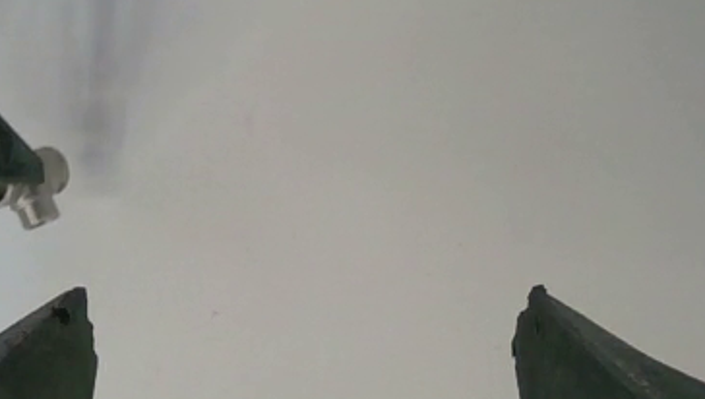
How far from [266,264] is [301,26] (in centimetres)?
11.1

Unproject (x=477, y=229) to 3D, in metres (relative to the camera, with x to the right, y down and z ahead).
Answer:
(0.047, 0.012, 0.322)

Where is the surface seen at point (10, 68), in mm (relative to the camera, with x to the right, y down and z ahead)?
(-216, -82, 517)

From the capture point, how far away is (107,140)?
45.2cm

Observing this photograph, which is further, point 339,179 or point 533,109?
point 339,179

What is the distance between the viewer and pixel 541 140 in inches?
12.36

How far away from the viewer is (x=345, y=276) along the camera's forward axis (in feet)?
1.155

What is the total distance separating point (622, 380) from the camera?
10.3 cm

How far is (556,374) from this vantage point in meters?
0.124

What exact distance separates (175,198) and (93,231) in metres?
0.062

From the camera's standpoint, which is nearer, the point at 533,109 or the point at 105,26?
the point at 533,109

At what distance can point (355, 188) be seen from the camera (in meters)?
0.356

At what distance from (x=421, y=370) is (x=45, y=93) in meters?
0.297

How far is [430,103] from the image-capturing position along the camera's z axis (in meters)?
0.343

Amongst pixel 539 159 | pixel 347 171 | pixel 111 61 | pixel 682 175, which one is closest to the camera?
pixel 682 175

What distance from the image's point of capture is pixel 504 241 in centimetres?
31.5

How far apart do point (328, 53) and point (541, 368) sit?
263 millimetres

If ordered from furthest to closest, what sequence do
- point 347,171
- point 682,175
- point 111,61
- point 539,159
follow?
1. point 111,61
2. point 347,171
3. point 539,159
4. point 682,175

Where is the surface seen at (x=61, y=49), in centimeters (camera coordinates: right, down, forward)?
(-17.4, -8.9, 49.0)

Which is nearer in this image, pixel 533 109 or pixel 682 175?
pixel 682 175

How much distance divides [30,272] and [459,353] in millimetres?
275

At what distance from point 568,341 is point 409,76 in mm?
241

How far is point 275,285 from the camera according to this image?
0.372 metres
